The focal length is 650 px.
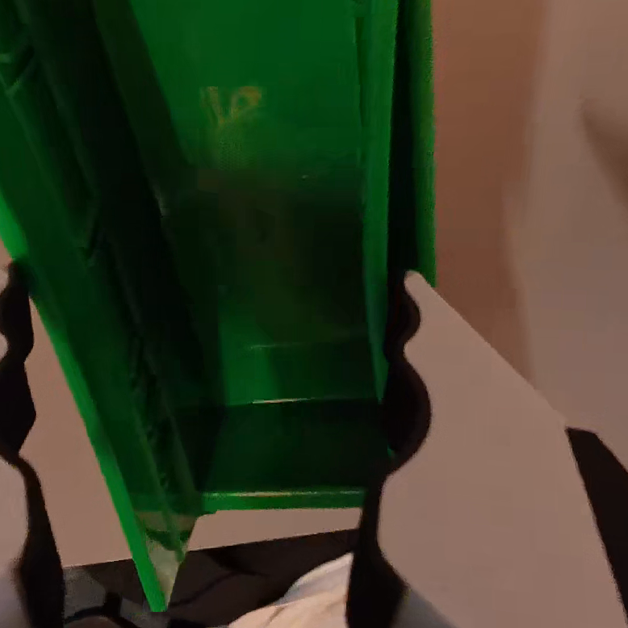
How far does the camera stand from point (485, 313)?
358 millimetres

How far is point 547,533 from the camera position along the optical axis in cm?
8.0

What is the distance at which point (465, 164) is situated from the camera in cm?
30.8

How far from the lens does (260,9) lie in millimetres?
176

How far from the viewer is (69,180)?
0.151 metres

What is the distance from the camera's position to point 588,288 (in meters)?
0.353

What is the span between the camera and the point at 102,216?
0.167 metres

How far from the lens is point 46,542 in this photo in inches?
2.73
